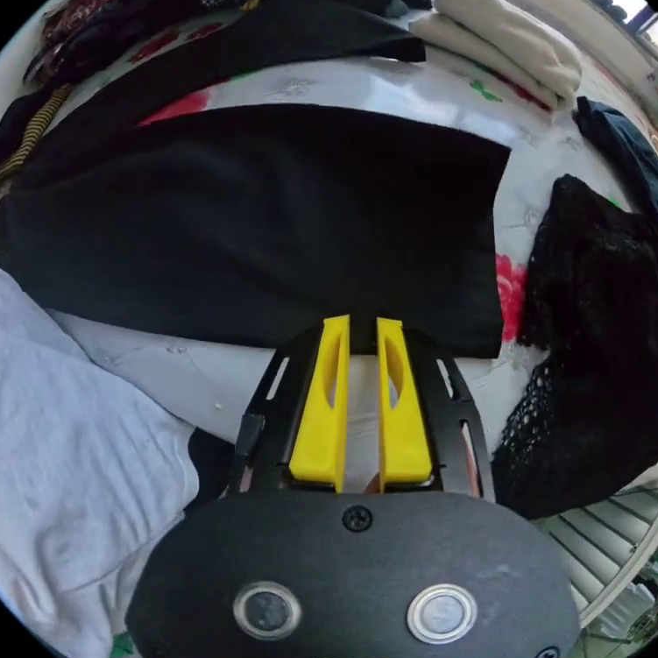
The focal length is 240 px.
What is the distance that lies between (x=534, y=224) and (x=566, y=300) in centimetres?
11.1

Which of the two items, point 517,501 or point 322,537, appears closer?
point 322,537

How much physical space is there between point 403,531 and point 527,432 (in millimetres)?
260

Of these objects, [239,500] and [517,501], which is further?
[517,501]

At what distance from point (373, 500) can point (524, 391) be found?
253mm

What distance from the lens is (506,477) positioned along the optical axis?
0.193 meters

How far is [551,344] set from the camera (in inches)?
7.66

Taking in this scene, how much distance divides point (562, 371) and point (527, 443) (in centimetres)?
8.8

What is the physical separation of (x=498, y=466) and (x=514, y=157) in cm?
40.4

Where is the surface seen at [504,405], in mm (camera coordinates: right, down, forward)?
(180, 80, 206)

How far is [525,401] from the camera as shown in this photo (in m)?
0.202

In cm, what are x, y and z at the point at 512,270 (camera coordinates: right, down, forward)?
(19.9, -6.4, 21.6)

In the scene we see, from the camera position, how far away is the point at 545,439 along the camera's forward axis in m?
0.185

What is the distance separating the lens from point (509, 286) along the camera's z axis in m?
0.214

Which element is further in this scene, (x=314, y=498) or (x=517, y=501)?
(x=517, y=501)

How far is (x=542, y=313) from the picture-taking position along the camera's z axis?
0.200 meters

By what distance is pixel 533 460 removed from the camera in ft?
0.613

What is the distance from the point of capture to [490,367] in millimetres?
206

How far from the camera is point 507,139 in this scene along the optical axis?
0.235 m

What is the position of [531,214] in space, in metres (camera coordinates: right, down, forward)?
(0.257, -0.148, 0.226)
